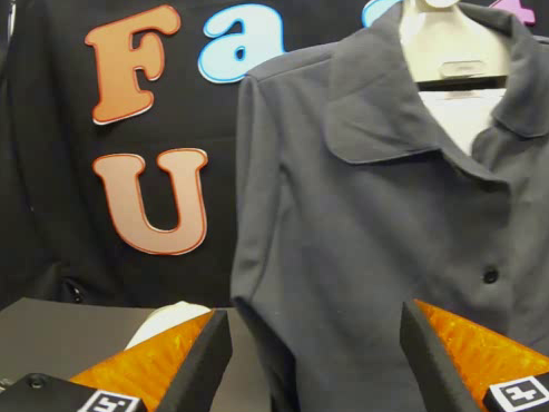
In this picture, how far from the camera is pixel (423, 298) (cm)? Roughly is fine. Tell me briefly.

29 centimeters or so.

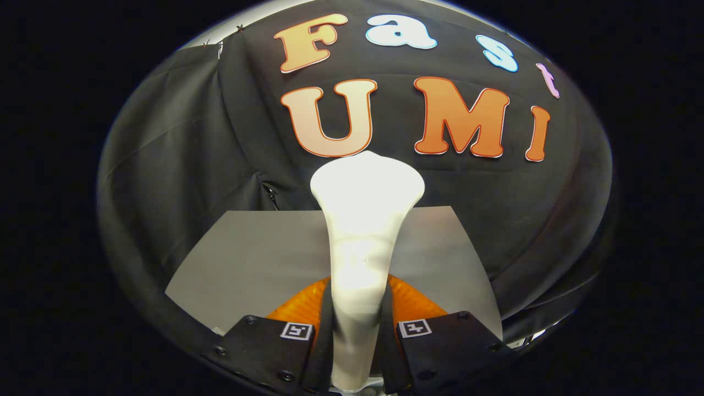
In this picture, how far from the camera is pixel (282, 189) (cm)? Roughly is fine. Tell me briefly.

86 centimeters or so.

